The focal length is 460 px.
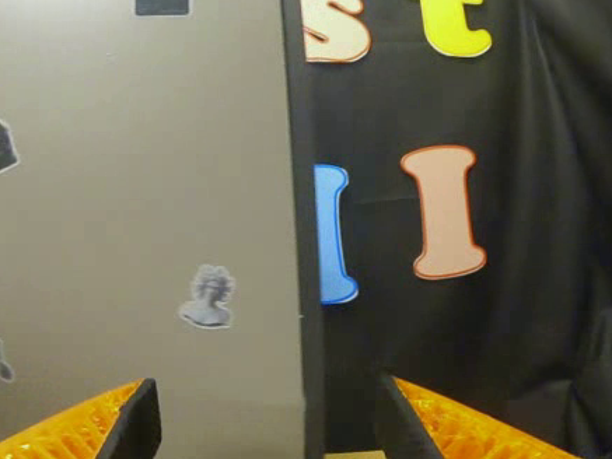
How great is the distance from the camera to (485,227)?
2.784ft

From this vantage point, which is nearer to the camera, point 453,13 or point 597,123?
point 597,123

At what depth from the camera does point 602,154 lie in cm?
69.3

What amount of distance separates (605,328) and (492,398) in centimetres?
29.2

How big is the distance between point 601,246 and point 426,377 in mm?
460

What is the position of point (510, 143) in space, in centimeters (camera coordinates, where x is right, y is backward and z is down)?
(43.8, -85.3, -19.7)

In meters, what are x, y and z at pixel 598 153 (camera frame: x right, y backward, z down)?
(0.568, -0.708, -0.151)

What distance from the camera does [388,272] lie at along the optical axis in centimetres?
83.9

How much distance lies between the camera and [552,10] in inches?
29.37

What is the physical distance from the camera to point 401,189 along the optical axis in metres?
0.843

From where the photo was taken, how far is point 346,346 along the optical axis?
0.833 meters

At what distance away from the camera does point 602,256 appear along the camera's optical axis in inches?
29.21

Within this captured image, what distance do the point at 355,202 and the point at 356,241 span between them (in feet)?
0.277

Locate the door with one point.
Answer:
(95, 244)

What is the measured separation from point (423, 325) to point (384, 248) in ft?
0.638

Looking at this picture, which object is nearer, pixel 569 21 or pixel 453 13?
pixel 569 21

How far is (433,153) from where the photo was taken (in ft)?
2.779
